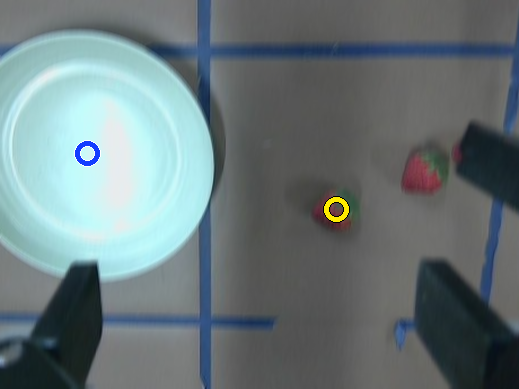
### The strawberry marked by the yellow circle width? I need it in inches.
1.2 inches.

